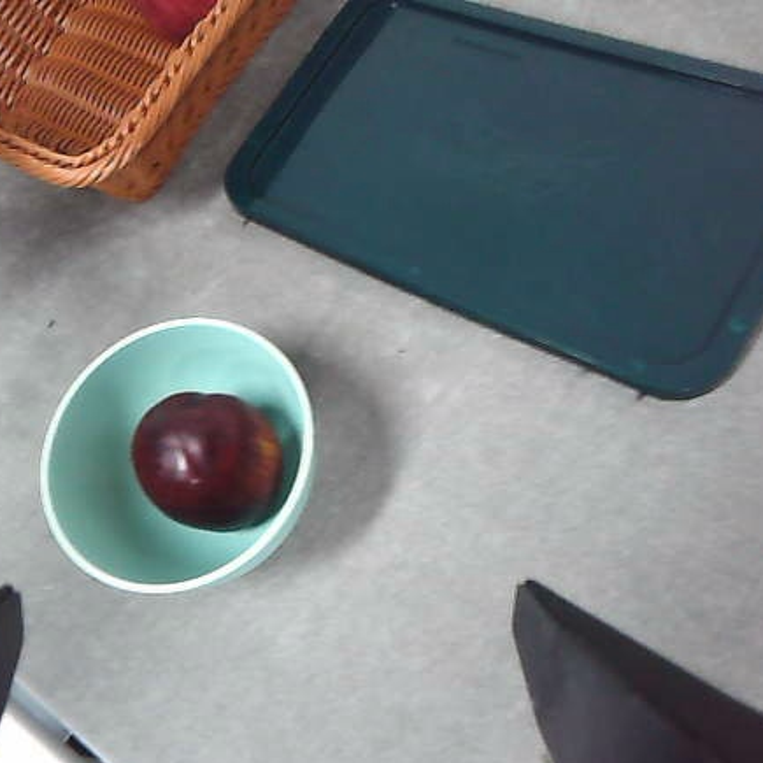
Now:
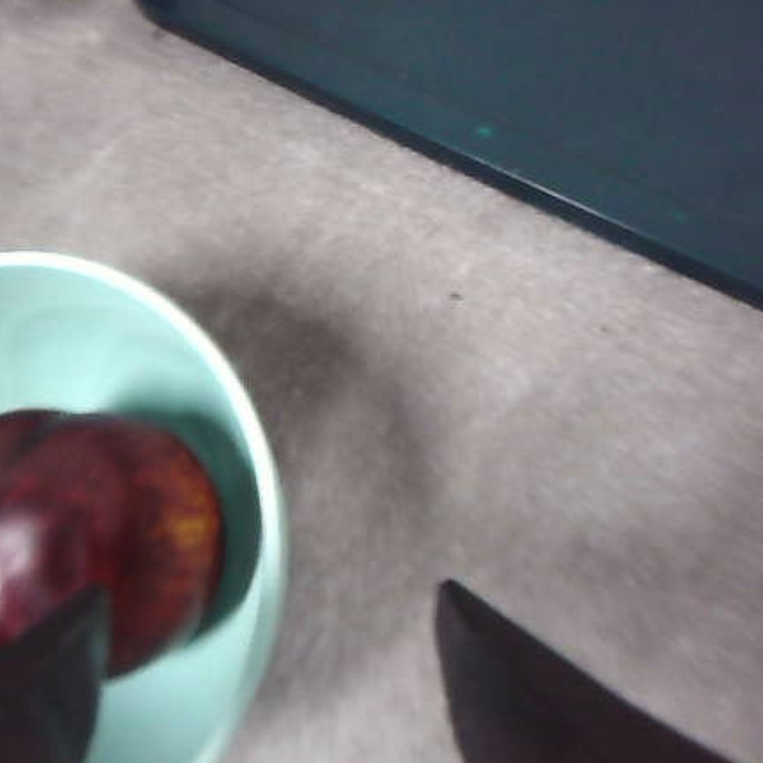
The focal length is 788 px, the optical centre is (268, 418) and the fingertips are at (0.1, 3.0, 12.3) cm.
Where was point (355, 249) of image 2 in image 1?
[350, 329]
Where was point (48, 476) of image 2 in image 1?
[206, 414]
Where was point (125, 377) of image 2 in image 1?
[232, 387]
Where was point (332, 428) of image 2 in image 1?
[338, 417]
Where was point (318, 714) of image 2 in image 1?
[329, 558]
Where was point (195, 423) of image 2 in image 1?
[267, 410]
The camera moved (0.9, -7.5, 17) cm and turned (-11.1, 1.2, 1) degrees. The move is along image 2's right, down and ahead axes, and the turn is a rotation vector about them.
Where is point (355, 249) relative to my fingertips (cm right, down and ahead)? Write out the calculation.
In image 1: (350, 329)
Lens distortion: small
With the camera's turn undone = (350, 329) rotated by (11.1, -1.2, -1) degrees = (333, 168)
Parallax in y = 168 - 249 = -81 px
Pixels from centre = 168 - 418 = -250 px
Depth = (focal length * move down - pixels from centre * move ahead) / parallax = (788 * (-7.5) - (-250) * 17) / (-81) = (-5910 - (-4250)) / (-81) = -1660 / (-81) = 20.5 cm
Right of the camera = (x - centre x) * depth / focal length = (355 - 268) * 20.5 / 788 = 2.3 cm
Down from the camera = (y - centre y) * depth / focal length = (249 - 418) * 20.5 / 788 = -4.4 cm
From the fingertips = (right, down, depth) - fingertips = (2.3, -4.4, 20.5) - (0.1, 3.0, 12.3) = (2.2, -7.4, 8.2) cm
Would the fingertips close on that exact spot? no
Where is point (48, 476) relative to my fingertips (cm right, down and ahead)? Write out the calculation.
In image 1: (206, 414)
Lens distortion: small
With the camera's turn undone = (206, 414) rotated by (11.1, -1.2, -1) degrees = (186, 260)
Parallax in y = 260 - 476 = -216 px
Pixels from centre = 260 - 418 = -158 px
Depth = (focal length * move down - pixels from centre * move ahead) / parallax = (788 * (-7.5) - (-158) * 17) / (-216) = (-5910 - (-2686)) / (-216) = -3224 / (-216) = 14.9 cm
Right of the camera = (x - centre x) * depth / focal length = (48 - 268) * 14.9 / 788 = -4.2 cm
Down from the camera = (y - centre y) * depth / focal length = (476 - 418) * 14.9 / 788 = 1.1 cm
From the fingertips = (right, down, depth) - fingertips = (-4.2, 1.1, 14.9) - (0.1, 3.0, 12.3) = (-4.3, -1.9, 2.6) cm
Would the fingertips close on that exact spot? no
